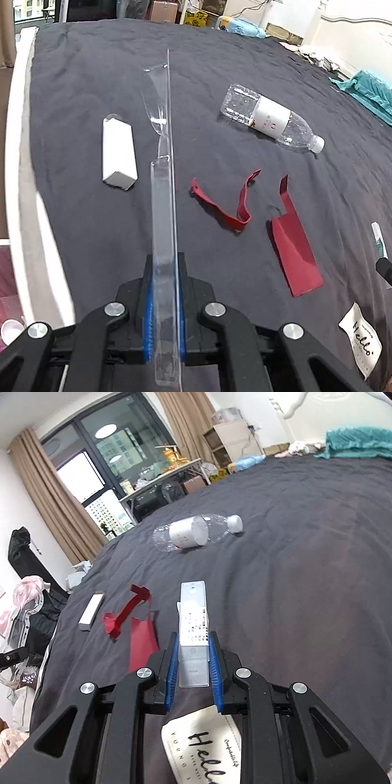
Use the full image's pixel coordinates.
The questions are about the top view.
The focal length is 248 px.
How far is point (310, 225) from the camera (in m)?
0.296
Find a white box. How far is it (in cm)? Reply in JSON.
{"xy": [119, 153], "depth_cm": 28.6}
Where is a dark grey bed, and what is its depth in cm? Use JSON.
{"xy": [99, 54], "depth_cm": 53.6}
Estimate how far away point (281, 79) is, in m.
0.746
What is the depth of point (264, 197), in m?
0.308
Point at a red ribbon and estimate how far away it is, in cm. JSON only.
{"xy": [236, 223], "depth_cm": 25.9}
